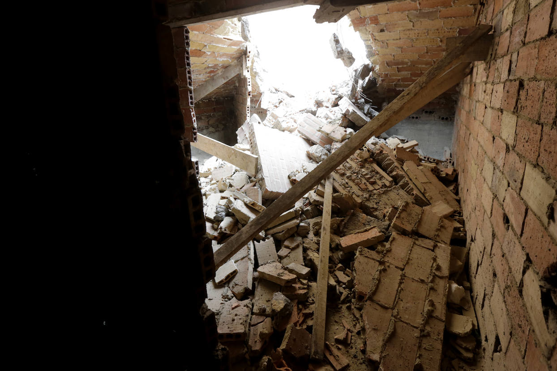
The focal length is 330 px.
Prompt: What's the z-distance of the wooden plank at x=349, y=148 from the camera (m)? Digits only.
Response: 2.26

